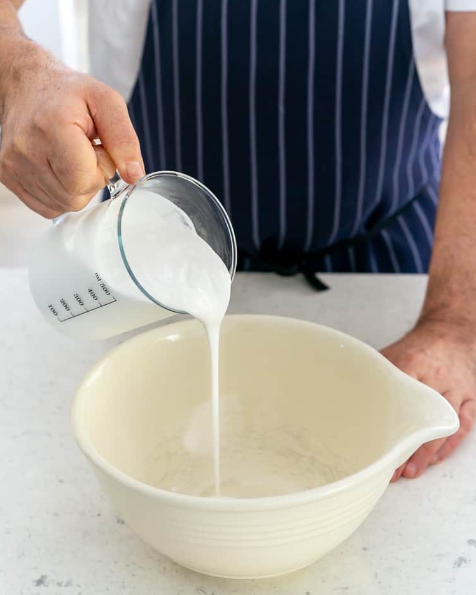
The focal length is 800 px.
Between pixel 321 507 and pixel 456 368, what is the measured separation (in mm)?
376

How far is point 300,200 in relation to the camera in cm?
130

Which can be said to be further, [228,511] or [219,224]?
[219,224]

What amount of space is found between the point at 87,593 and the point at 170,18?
2.83ft

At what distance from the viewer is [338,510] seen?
593 millimetres

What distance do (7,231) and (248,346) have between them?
2.48 meters

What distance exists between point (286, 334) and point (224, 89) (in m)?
0.54

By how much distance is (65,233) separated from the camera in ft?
2.35

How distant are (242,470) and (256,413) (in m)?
0.06

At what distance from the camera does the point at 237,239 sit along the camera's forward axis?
1340mm

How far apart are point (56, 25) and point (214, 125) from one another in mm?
2250

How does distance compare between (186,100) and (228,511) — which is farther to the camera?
(186,100)

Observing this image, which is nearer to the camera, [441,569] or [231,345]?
[441,569]

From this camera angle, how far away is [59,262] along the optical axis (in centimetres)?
71

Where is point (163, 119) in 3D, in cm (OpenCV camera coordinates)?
(-12, -29, 129)

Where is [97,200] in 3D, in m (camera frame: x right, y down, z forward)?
(-0.39, -0.27, 2.23)

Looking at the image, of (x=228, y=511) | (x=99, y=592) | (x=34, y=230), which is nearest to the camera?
(x=228, y=511)

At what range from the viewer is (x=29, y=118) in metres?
0.75

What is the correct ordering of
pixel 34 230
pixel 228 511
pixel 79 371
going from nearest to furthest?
1. pixel 228 511
2. pixel 79 371
3. pixel 34 230

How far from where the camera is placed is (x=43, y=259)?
2.38 feet

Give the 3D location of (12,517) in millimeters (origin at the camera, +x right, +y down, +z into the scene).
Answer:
(-211, 206, 745)

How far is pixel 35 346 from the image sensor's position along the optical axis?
103cm

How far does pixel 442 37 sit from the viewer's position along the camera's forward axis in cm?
115
